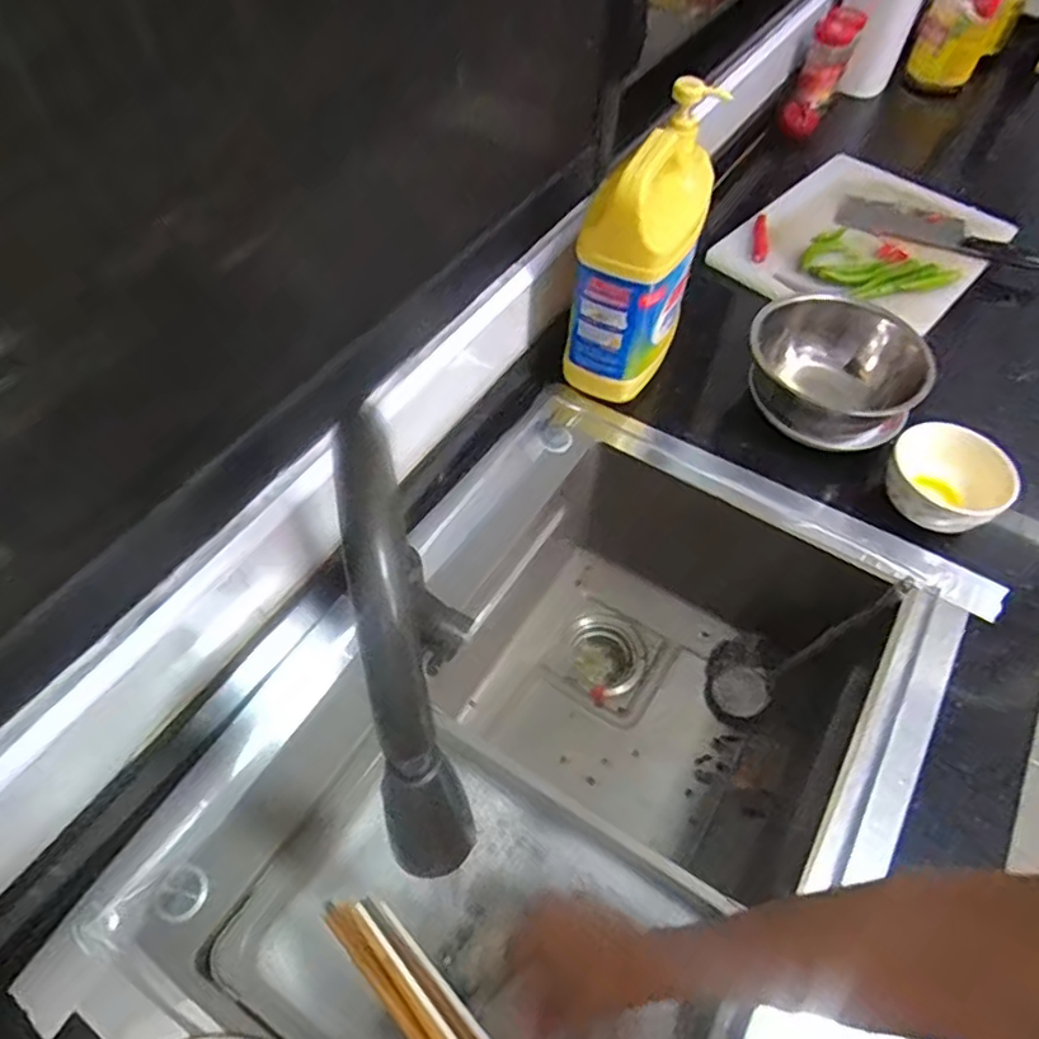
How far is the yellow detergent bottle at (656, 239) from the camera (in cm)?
77.1
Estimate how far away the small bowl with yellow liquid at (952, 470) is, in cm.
74.9
